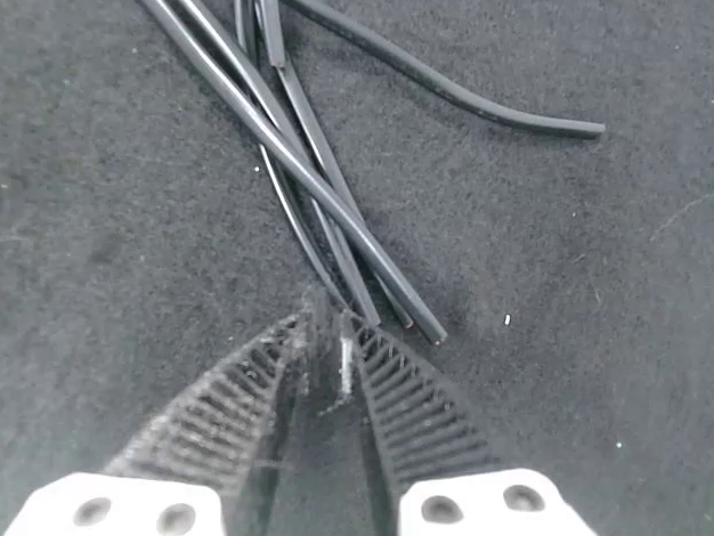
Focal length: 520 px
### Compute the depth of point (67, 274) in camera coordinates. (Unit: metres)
0.119 metres.

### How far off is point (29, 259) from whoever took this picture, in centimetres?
11.7 centimetres.

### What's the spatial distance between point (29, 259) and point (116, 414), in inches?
1.6 inches.

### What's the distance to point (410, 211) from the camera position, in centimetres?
13.8 centimetres.

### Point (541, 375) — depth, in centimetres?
14.6 centimetres.

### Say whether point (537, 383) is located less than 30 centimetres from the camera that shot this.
Yep.

